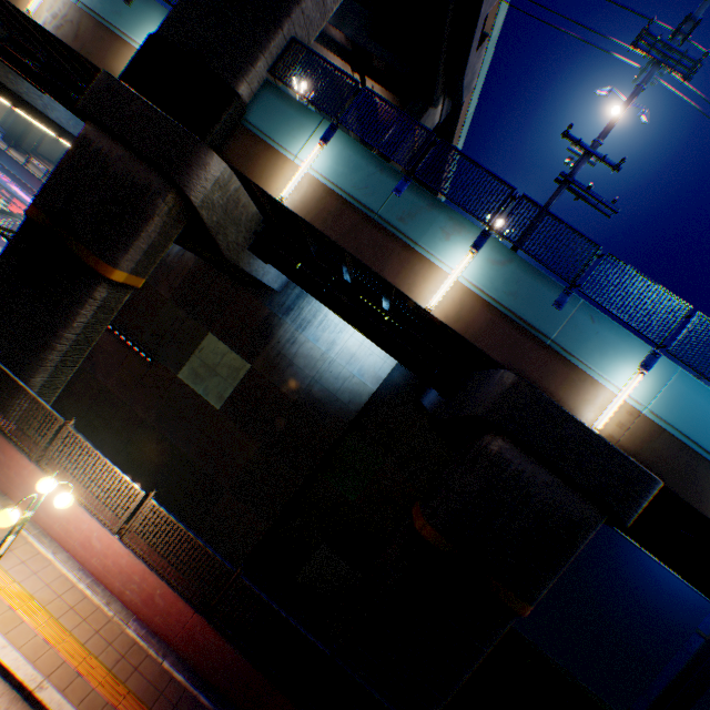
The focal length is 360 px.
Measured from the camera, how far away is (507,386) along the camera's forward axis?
852 cm

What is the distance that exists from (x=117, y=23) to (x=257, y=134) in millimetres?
5622

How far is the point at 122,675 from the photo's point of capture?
6.61 metres

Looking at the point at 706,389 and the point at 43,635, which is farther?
the point at 706,389

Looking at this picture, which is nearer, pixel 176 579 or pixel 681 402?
pixel 176 579

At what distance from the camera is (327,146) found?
9.77 meters

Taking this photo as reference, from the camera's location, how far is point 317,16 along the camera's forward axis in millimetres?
10055

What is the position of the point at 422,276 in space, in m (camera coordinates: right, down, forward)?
(1.79, -2.08, 9.46)

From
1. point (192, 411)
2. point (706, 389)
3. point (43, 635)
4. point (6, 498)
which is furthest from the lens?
point (192, 411)

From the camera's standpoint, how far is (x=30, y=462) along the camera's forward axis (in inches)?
313

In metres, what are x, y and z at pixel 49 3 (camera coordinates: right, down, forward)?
(-9.29, -10.67, 10.79)

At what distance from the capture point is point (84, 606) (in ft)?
23.5

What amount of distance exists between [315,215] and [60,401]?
19818 mm

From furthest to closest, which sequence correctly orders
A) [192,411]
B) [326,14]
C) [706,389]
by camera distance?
[192,411]
[326,14]
[706,389]

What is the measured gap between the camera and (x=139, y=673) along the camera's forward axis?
679cm

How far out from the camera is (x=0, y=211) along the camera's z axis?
21.0 m

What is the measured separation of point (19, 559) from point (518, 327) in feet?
39.8

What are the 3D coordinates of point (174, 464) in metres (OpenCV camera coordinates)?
(-9.83, 5.96, 19.36)

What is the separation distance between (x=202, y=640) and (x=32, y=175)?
147 feet

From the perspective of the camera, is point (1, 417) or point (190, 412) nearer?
point (1, 417)

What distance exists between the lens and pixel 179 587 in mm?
7500

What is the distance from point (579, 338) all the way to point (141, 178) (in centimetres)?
1224

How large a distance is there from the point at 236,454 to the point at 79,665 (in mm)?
12772
